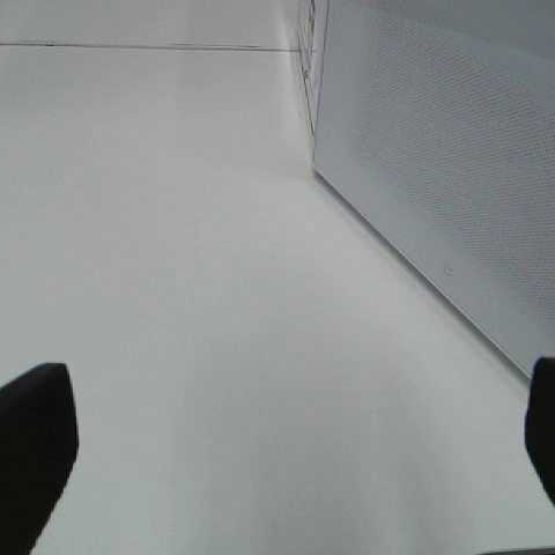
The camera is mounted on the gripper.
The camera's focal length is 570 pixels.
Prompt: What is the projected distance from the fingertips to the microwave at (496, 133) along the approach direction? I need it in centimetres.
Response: Approximately 24 centimetres.

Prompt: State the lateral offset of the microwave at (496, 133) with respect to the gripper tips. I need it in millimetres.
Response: Right 118 millimetres.

